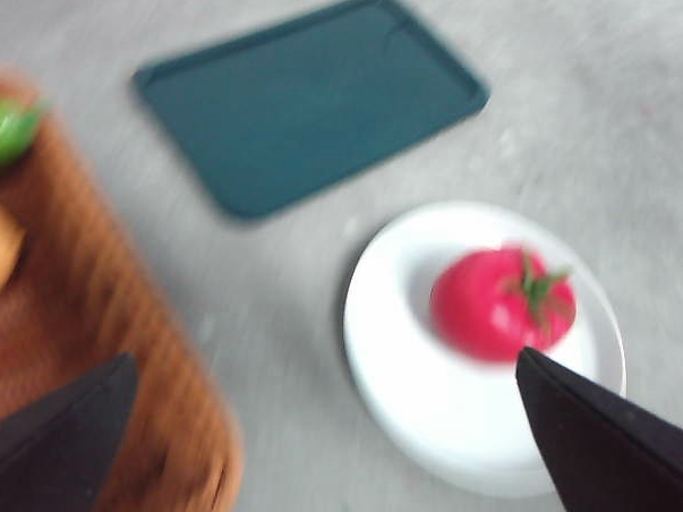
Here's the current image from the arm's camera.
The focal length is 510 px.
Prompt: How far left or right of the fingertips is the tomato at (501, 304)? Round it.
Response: 9 cm right

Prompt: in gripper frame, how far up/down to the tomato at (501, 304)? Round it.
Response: 6 cm down

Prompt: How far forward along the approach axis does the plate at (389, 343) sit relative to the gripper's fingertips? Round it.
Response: 18 cm

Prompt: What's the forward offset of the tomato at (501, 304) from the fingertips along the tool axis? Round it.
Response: 15 cm

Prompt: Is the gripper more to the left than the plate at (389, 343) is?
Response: yes

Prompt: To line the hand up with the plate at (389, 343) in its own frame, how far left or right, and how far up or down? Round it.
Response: 4 cm right; 11 cm down

